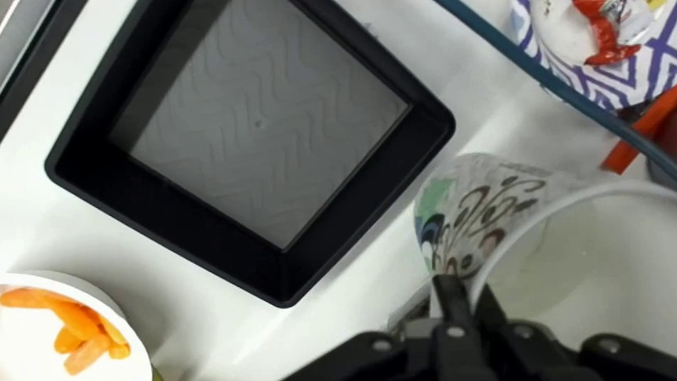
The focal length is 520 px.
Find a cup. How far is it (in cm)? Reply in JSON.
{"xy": [483, 206], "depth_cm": 18.2}
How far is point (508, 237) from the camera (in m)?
0.153
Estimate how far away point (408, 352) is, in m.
0.127
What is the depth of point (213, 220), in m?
0.358
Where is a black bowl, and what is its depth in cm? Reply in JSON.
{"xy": [188, 214], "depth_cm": 34.2}
